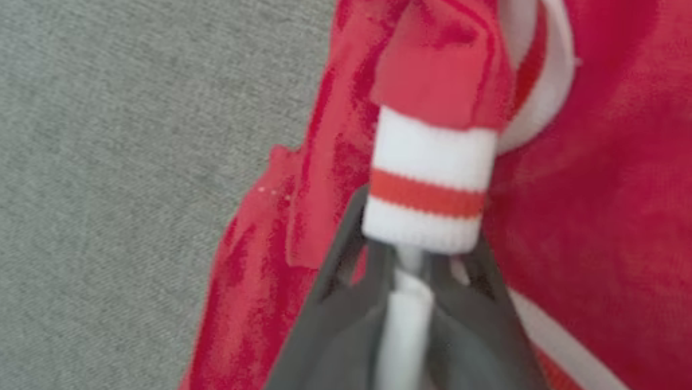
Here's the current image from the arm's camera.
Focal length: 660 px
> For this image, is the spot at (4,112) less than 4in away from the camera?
No.
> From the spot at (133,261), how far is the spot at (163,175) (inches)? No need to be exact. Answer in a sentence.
distance from the spot at (133,261) to the spot at (163,175) is roughly 1in
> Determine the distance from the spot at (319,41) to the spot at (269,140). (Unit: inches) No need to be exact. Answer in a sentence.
The spot at (319,41) and the spot at (269,140) sit about 1in from each other.
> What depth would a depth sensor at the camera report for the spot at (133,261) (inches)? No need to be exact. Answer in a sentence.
Measured from the camera, the spot at (133,261) is 7in away.
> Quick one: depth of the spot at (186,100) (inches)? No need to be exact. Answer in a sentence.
The spot at (186,100) appears at a camera distance of 7in.
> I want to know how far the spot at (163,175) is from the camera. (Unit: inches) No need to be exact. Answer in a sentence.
By my estimate, the spot at (163,175) is 7in from the camera.
